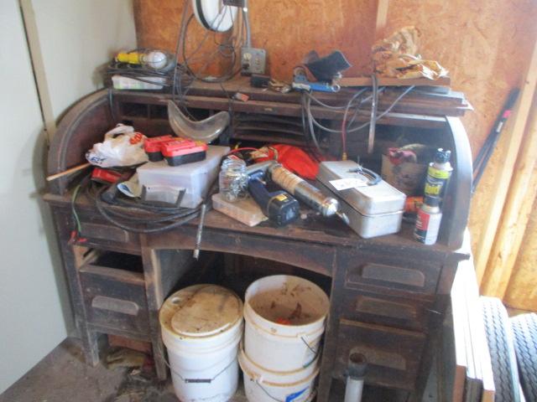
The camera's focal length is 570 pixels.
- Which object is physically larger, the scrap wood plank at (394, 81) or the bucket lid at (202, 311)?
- the scrap wood plank
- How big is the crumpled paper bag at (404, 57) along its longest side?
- 1.0 feet
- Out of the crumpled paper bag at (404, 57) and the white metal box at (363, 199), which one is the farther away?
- the crumpled paper bag
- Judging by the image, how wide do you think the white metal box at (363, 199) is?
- 0.6 feet
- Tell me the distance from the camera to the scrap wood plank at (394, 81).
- 6.8 feet
